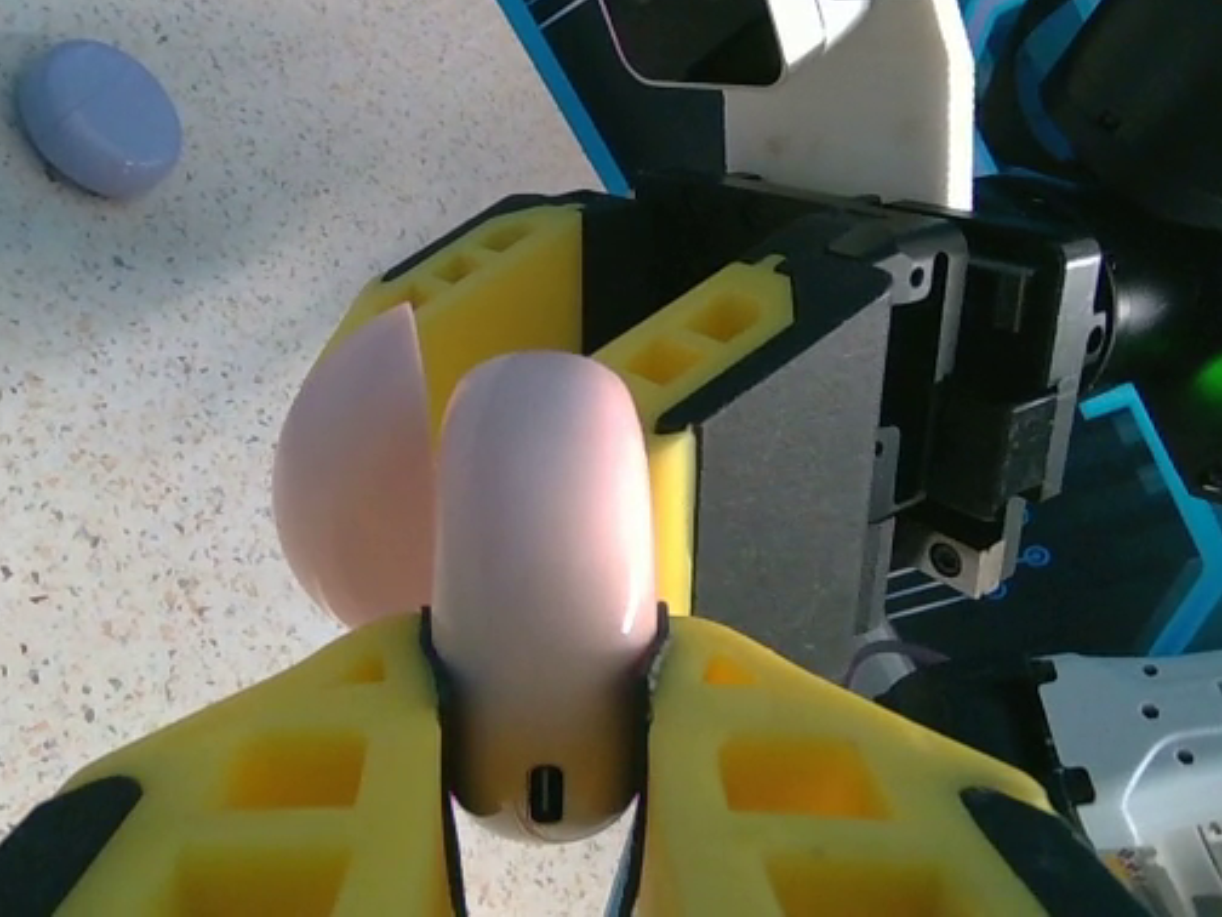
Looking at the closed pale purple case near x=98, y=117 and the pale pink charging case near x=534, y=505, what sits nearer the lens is the pale pink charging case.
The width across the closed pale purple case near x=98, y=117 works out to 46 millimetres.
